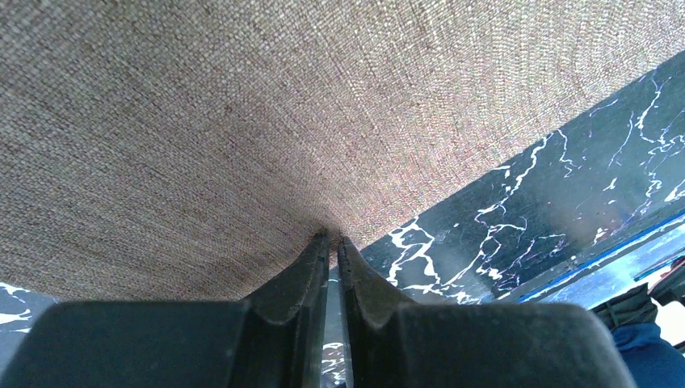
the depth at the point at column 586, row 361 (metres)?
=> 0.030 metres
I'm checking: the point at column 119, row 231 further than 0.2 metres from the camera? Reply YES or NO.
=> NO
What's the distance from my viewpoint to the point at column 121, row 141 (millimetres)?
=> 84 millimetres
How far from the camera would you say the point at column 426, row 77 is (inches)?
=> 4.0 inches
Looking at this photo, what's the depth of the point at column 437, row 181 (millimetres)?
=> 145 millimetres
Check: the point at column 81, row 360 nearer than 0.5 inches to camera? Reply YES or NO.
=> NO
